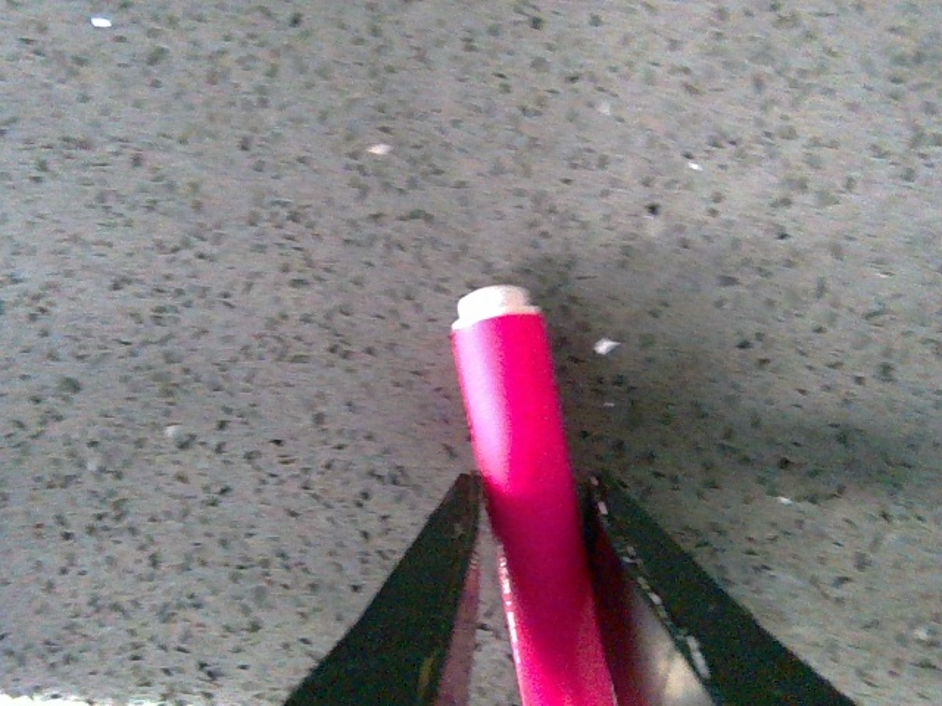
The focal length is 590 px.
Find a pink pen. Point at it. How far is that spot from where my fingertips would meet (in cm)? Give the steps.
Where the fingertips would meet: pixel (517, 491), depth ≈ 10.0 cm
Pink pen: pixel (498, 331), depth ≈ 9.0 cm
Forward = object depth - fingertip depth = 9.0 - 10.0 = -1.0 cm
Right of the fingertips ≈ -0.4 cm
Down from the fingertips ≈ -2.7 cm
Straight-line distance = √(forward² + right² + down²) = √((-1.0)² + (-0.4)² + (-2.7)²) = 2.9 cm
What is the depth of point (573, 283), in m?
0.106
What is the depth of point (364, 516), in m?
0.108
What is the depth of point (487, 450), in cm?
9.2
